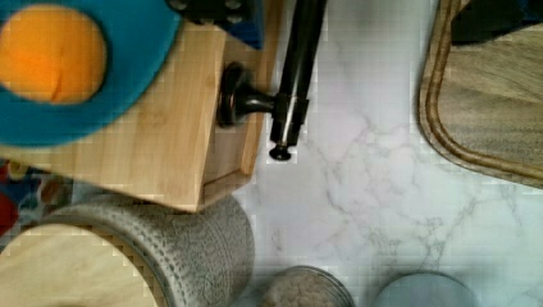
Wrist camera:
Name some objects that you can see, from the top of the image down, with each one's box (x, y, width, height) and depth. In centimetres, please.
blue plate: [0, 0, 181, 147]; 24.4 cm
wooden cutting board: [419, 0, 124, 188]; 31.8 cm
black metal paddle holder: [216, 0, 111, 161]; 27.8 cm
light wooden box: [0, 0, 283, 212]; 26.1 cm
orange ball: [0, 4, 106, 100]; 21.3 cm
gray patterned canister: [45, 197, 210, 110]; 29.8 cm
gray patterned canister: [260, 266, 95, 41]; 35.4 cm

